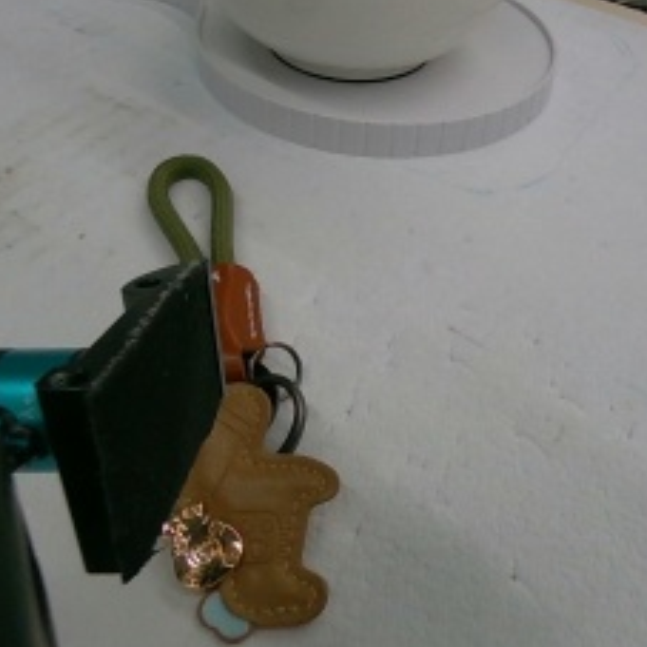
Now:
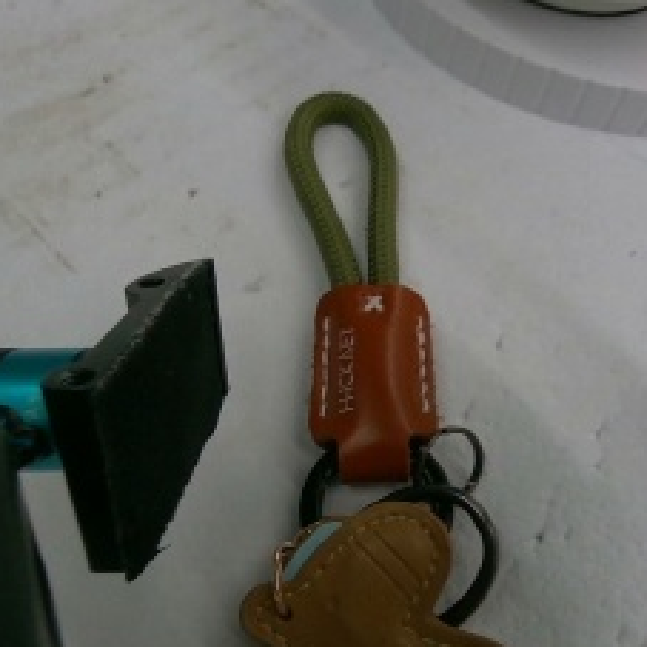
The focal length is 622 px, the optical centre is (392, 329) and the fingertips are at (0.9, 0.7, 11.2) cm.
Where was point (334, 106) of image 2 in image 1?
[184, 164]
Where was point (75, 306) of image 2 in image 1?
out of view
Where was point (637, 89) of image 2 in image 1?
[401, 123]
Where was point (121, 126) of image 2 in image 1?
[23, 200]
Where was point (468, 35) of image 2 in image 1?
[278, 106]
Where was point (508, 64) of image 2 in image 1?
[309, 121]
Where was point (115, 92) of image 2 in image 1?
[16, 178]
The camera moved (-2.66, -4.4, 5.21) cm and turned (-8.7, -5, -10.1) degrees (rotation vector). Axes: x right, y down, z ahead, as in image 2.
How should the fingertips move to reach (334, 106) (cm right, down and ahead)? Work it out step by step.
Match in image 1: (184, 164)
Lens distortion: small
Without the rotation = (184, 164) rotated by (8.7, 5, 10.1) degrees = (274, 32)
Shift in y = 32 - 106 = -74 px
Pixels from centre = 32 - 329 = -297 px
Depth = (focal length * move down - pixels from centre * move ahead) / shift = (622 * (-4.4) - (-297) * 5.21) / (-74) = (-2736.8 - (-1547.37)) / (-74) = -1189.43 / (-74) = 16.1 cm
Right of the camera = (x - centre x) * depth / focal length = (334 - 392) * 16.1 / 622 = -1.5 cm
Down from the camera = (y - centre y) * depth / focal length = (106 - 329) * 16.1 / 622 = -5.8 cm
From the fingertips = (right, down, depth) - fingertips = (-1.5, -5.8, 16.1) - (0.9, 0.7, 11.2) = (-2.4, -6.5, 4.9) cm
Would the fingertips close on that exact spot? no
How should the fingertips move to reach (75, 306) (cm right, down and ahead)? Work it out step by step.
Match in image 1: out of view, so can't triangulate
Depth: about 13.1 cm
Right of the camera = (x - centre x) * depth / focal length = (75 - 392) * 13.1 / 622 = -6.7 cm
Down from the camera = (y - centre y) * depth / focal length = (306 - 329) * 13.1 / 622 = -0.5 cm
From the fingertips = (right, down, depth) - fingertips = (-6.7, -0.5, 13.1) - (0.9, 0.7, 11.2) = (-7.6, -1.2, 1.9) cm
Would the fingertips close on that exact spot? no
